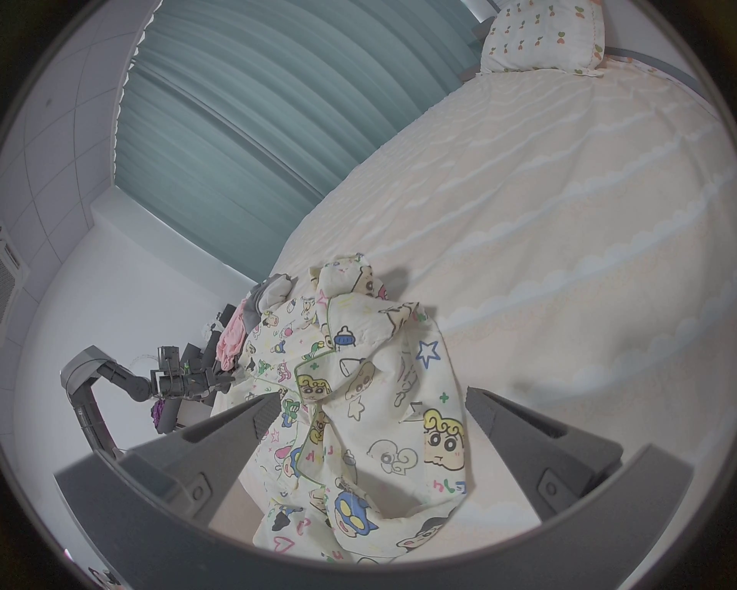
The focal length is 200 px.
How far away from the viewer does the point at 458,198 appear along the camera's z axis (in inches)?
9.71

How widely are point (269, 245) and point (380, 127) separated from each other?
5.229 feet

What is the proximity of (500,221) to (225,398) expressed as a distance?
0.920 meters

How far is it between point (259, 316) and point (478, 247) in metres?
0.580

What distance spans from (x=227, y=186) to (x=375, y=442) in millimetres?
2141

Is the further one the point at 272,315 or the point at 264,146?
the point at 264,146

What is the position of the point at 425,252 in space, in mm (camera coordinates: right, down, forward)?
(73, -53, 241)

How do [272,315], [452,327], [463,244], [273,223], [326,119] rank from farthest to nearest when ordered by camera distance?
[273,223] > [326,119] > [272,315] > [463,244] > [452,327]

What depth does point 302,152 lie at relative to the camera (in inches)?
48.62

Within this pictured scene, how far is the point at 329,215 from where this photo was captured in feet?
2.627

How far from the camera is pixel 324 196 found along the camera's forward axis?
5.011 ft

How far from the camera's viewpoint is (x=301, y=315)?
401 mm

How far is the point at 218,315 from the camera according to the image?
7.115 ft

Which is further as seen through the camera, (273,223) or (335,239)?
(273,223)

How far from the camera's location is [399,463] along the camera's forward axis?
118 mm

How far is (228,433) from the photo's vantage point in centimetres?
5.0

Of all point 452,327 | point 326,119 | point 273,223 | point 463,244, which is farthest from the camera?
point 273,223

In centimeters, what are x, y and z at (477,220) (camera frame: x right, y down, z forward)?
(12.5, -8.5, 20.0)

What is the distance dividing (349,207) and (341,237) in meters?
0.185

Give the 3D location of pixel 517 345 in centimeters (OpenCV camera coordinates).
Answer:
(10.9, 3.6, 12.1)

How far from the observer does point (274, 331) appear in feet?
1.448

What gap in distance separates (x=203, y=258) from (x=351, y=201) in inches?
95.68

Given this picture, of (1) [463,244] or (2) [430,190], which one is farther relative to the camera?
(2) [430,190]
